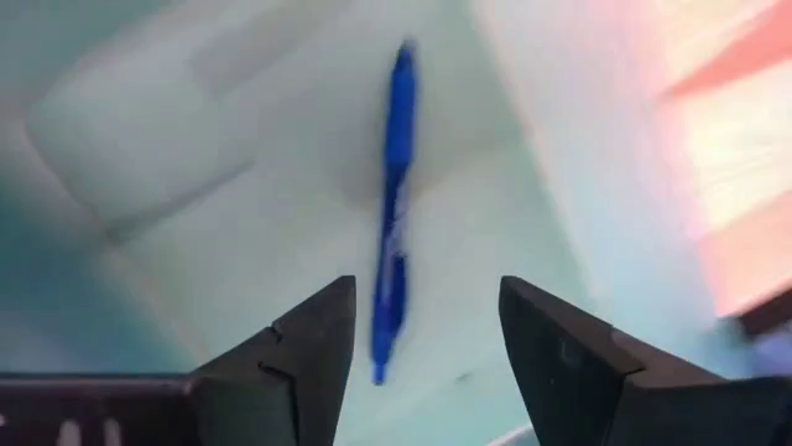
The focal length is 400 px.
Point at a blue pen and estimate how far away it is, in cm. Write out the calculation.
Pixel: (395, 212)
Opposite edges: (384, 382), (408, 41)
Span in pixels = √((408 − 384)² + (382 − 41)²) = 342 px
Real span ≈ 14.9 cm
Depth = focal length × real span ÷ span in pixels = 400 × 14.9 ÷ 342 = 17.4 cm
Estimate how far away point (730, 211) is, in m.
0.19
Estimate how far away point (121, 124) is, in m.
0.14
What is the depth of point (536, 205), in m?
0.17
